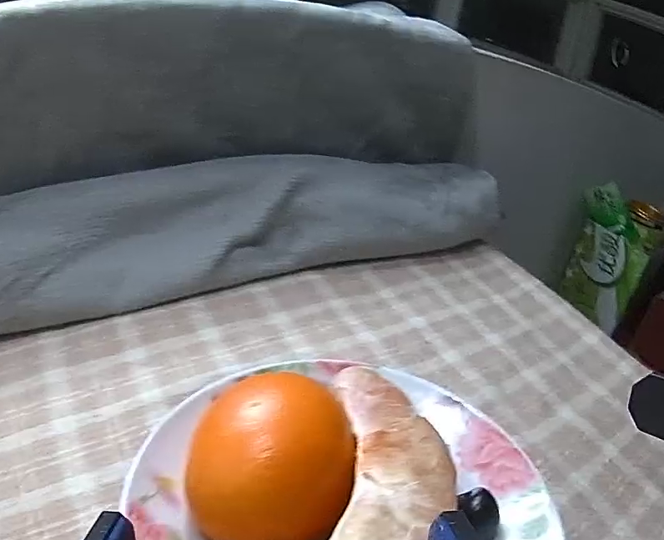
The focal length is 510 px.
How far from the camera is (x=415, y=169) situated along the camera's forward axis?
45.6 centimetres

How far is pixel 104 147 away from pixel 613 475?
0.38 m

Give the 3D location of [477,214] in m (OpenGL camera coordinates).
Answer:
(0.134, 0.055, -0.463)

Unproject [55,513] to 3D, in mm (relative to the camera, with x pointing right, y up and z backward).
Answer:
(-119, -100, -179)

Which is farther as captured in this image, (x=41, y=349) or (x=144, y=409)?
(x=41, y=349)

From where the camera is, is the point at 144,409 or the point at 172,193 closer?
the point at 144,409

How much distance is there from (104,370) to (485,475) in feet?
0.68

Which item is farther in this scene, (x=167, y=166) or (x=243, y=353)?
(x=167, y=166)

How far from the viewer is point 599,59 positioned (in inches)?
67.44

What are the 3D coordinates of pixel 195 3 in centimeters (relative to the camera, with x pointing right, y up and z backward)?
(-8.3, 18.1, -30.1)

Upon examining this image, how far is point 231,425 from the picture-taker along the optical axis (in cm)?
16.5

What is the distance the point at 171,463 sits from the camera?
7.38 inches

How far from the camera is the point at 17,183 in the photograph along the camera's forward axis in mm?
284

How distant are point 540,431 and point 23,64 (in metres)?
0.38

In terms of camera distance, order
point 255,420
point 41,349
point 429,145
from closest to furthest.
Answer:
point 255,420 < point 41,349 < point 429,145

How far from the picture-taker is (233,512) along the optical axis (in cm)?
15.2

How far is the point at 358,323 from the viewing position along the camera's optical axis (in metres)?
0.34

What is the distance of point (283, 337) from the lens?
0.32m

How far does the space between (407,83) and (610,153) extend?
452 millimetres

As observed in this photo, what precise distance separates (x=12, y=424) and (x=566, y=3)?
2.10 meters

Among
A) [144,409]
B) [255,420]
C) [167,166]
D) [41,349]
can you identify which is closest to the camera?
[255,420]

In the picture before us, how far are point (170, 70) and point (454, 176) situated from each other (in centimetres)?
27.1

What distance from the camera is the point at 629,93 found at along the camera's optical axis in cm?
168.7
